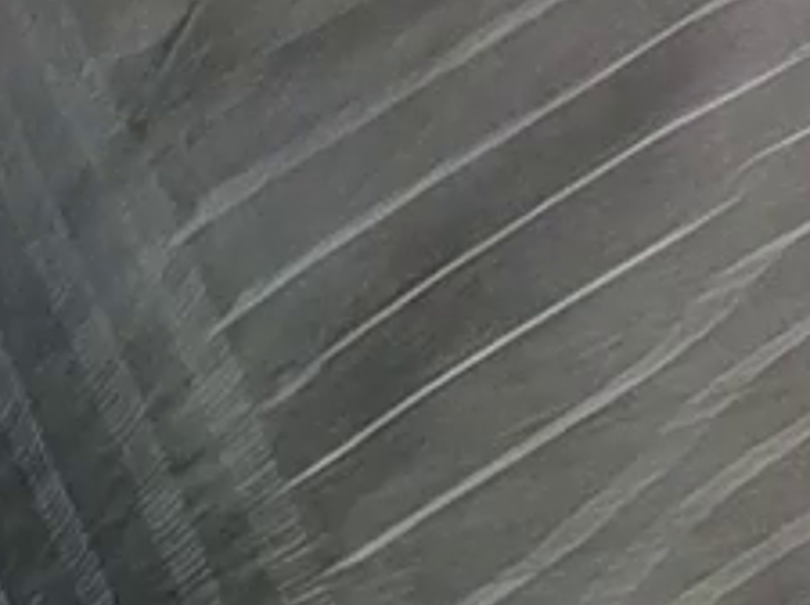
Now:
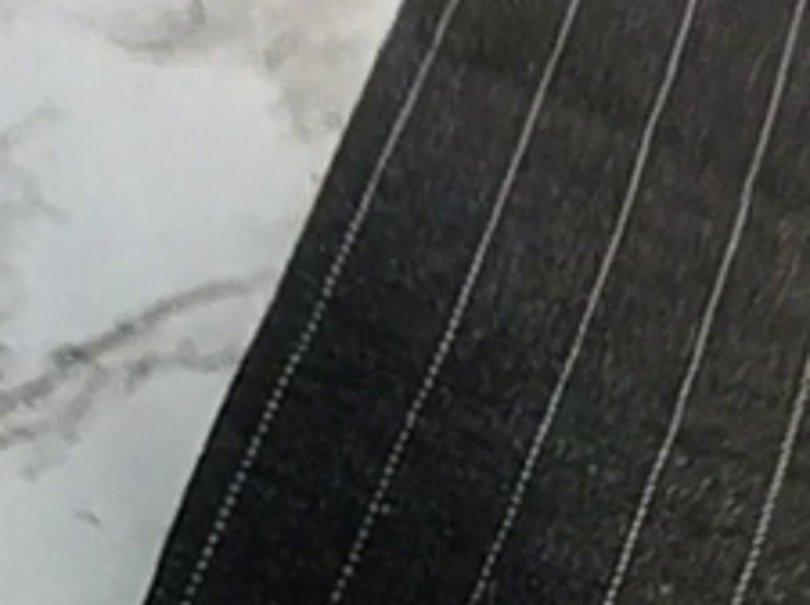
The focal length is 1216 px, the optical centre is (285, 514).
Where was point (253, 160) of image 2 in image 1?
out of view
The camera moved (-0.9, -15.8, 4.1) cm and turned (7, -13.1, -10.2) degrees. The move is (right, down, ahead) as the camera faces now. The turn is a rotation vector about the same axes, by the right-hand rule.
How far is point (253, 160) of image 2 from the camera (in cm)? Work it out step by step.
Match in image 1: out of view, so can't triangulate
Depth by eye ≈ 12.9 cm
